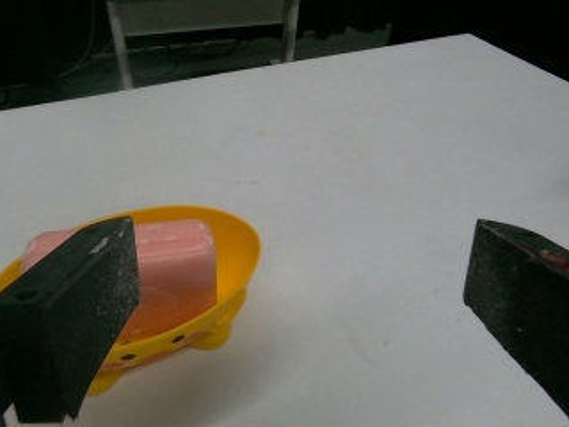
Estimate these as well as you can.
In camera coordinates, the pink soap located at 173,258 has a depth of 15.8 cm.
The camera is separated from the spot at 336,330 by 22.6 cm.
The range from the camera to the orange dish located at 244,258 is 19.8 cm.
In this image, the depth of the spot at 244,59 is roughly 174.1 cm.
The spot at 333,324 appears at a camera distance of 22.8 cm.
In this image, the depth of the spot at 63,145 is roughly 31.2 cm.
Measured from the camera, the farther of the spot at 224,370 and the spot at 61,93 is the spot at 61,93.
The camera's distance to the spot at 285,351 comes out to 21.2 cm.
